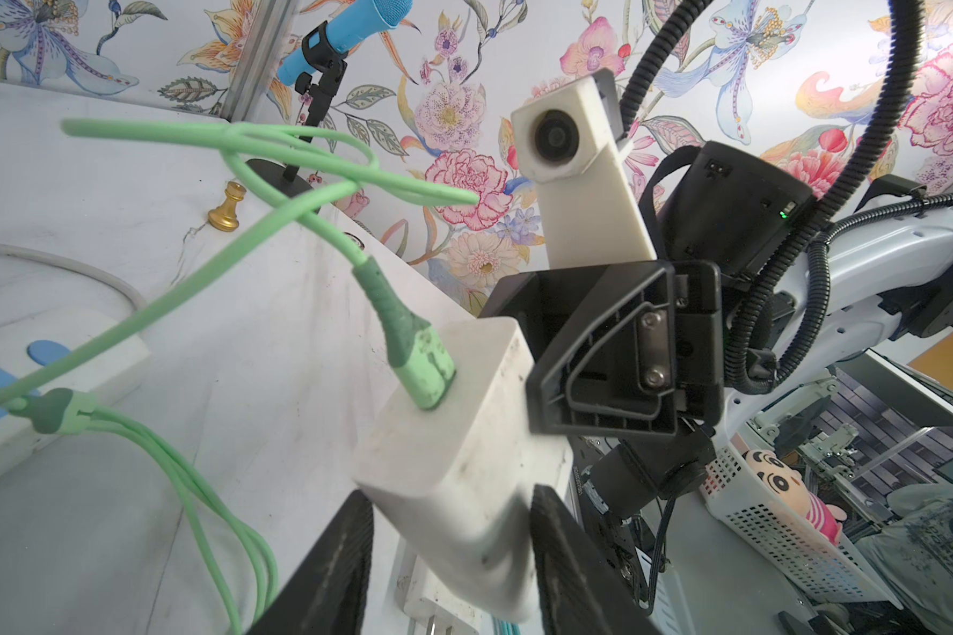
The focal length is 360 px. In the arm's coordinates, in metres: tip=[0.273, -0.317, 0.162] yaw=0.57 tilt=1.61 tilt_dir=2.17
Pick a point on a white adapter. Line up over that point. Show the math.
White adapter: pixel (450, 466)
Going straight down, the gripper lands at: (454, 509)
Gap right in the picture ≈ -0.017 m
Gap up in the picture ≈ -0.014 m, ignoring height (the point only appears above the landing spot because of the viewpoint)
Picture right, in the arm's axes = (cos(yaw), sin(yaw)) = (cos(0.57), sin(0.57)) = (0.842, 0.540)
Picture up, in the arm's axes = (-sin(yaw), cos(yaw)) = (-0.540, 0.842)
Move = gap right × picture right + gap up × picture up = -0.017 × (0.842, 0.540) + (-0.014) × (-0.540, 0.842) = (-0.007, -0.021) m
Target = tip + move = (0.273, -0.317) + (-0.007, -0.021) = (0.266, -0.338) m
Length of the move = √((-0.007)² + (-0.021)²) = 0.022 m
Lined up already (within 0.02 m)? 0.022 ≥ 0.02, so no
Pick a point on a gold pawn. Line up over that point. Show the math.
Gold pawn: pixel (224, 222)
Going straight down, the gripper lands at: (454, 509)
Gap right in the picture ≈ -0.202 m
Gap up in the picture ≈ 0.313 m
Picture right, in the arm's axes = (cos(yaw), sin(yaw)) = (cos(0.57), sin(0.57)) = (0.842, 0.540)
Picture up, in the arm's axes = (-sin(yaw), cos(yaw)) = (-0.540, 0.842)
Move = gap right × picture right + gap up × picture up = -0.202 × (0.842, 0.540) + 0.313 × (-0.540, 0.842) = (-0.339, 0.154) m
Target = tip + move = (0.273, -0.317) + (-0.339, 0.154) = (-0.066, -0.163) m
Length of the move = √((-0.339)² + 0.154²) = 0.372 m
Lined up already (within 0.02 m)? 0.372 ≥ 0.02, so no
